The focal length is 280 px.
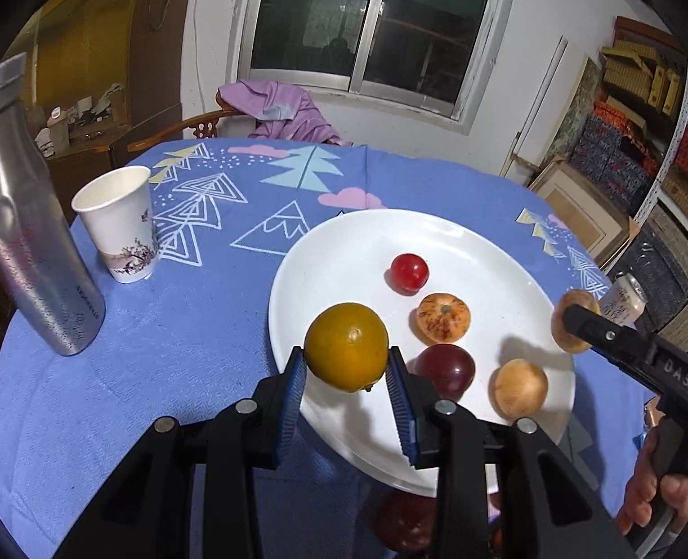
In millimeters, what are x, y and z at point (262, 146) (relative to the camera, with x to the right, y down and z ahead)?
(-130, -214, 395)

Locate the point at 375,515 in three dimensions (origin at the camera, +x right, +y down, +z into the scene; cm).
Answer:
(1.8, 13.5, 11.5)

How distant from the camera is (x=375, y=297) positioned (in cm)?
22.2

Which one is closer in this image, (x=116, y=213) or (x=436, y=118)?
(x=116, y=213)

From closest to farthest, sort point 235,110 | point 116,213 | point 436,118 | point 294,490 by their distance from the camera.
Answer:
1. point 294,490
2. point 116,213
3. point 235,110
4. point 436,118

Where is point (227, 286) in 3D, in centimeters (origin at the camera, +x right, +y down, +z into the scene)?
(-9.4, 0.5, 20.9)

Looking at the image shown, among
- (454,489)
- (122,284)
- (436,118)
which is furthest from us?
(436,118)

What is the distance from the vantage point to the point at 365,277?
0.232m

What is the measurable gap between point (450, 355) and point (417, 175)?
1.149 feet

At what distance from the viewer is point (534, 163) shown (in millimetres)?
1177

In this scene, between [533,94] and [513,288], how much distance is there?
1.391 metres

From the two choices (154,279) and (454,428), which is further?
(154,279)

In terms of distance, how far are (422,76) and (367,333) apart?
1.428m

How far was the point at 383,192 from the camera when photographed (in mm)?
350

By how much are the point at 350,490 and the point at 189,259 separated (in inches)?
8.72

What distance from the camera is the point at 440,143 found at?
1181 millimetres

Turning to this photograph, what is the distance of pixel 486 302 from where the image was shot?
24.2 cm

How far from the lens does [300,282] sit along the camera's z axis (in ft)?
0.637

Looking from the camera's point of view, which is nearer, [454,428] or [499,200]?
[454,428]

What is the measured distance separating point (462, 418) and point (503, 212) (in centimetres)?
45.3

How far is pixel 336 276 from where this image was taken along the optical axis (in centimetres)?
22.2

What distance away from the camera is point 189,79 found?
0.845 metres

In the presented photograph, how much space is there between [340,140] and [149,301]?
2.321 feet
